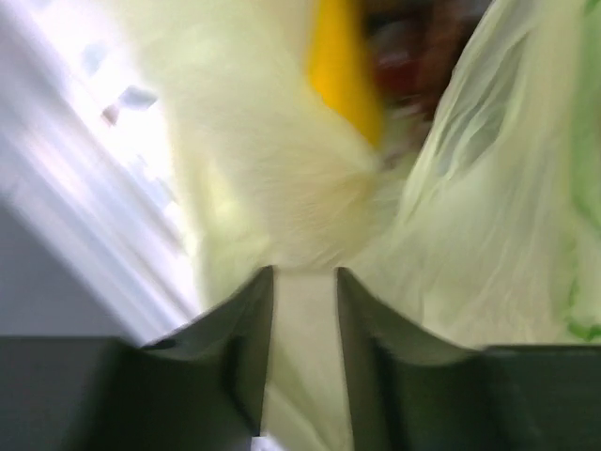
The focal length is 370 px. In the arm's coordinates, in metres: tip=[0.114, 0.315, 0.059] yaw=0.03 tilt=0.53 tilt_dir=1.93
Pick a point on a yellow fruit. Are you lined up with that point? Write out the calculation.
Yellow fruit: at (342, 66)
Going straight down, the gripper lands at: (322, 232)
Gap right in the picture ≈ 0.009 m
Gap up in the picture ≈ 0.080 m
Picture right, in the arm's axes = (cos(yaw), sin(yaw)) = (cos(0.03), sin(0.03)) = (1.000, 0.030)
Picture up, in the arm's axes = (-sin(yaw), cos(yaw)) = (-0.030, 1.000)
Move = gap right × picture right + gap up × picture up = 0.009 × (1.000, 0.030) + 0.080 × (-0.030, 1.000) = (0.007, 0.080) m
Goal = tip + move = (0.114, 0.315) + (0.007, 0.080) = (0.121, 0.395) m
Length of the move = √(0.007² + 0.080²) = 0.080 m
Lined up (within 0.02 m)? 0.080 ≥ 0.02, so no
